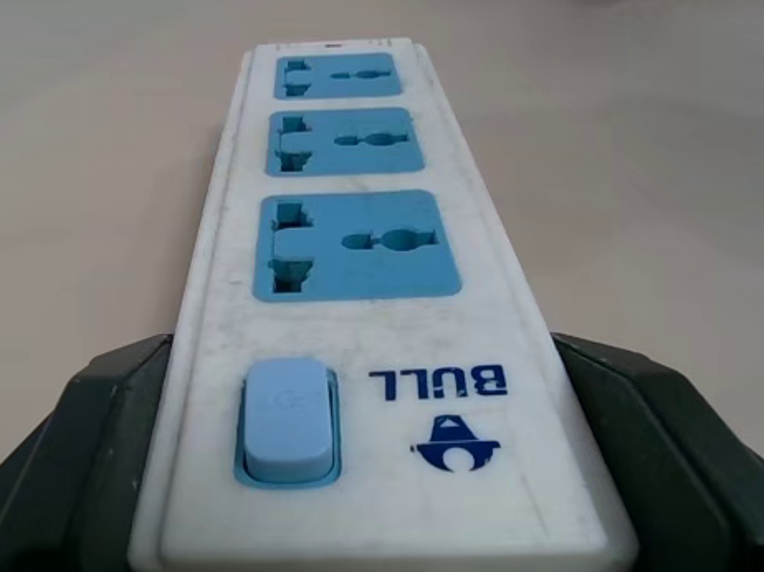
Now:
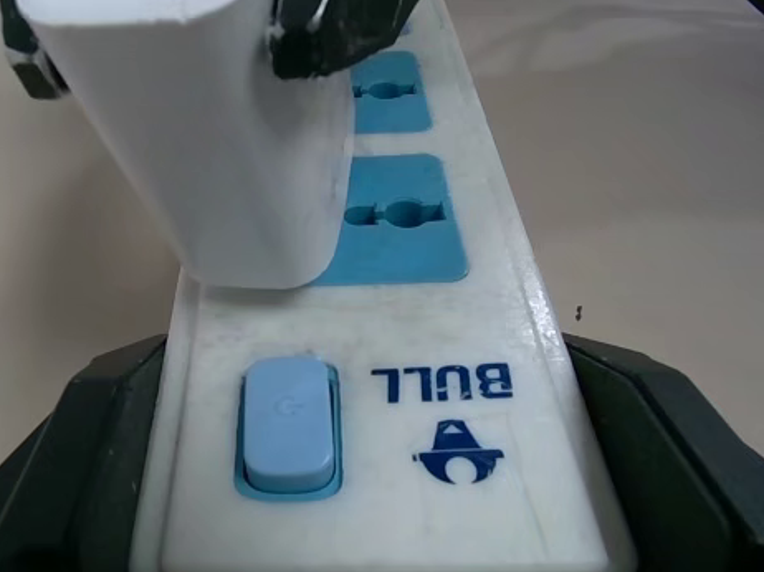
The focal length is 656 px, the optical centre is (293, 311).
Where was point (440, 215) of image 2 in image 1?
moved
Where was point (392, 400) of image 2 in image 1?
moved
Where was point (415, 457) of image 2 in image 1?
moved
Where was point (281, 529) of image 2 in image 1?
moved
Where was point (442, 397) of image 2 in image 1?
moved
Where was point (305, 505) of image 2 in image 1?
moved
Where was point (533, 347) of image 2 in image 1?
moved
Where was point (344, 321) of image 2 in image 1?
moved
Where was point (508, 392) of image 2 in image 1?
moved
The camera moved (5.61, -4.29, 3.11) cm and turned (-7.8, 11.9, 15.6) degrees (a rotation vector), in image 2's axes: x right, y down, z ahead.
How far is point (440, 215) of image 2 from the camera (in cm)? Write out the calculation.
In image 1: it moved, so can't triangulate
Estimated depth ≈ 11.0 cm
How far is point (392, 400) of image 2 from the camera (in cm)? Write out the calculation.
In image 1: it moved, so can't triangulate
Estimated depth ≈ 8.6 cm
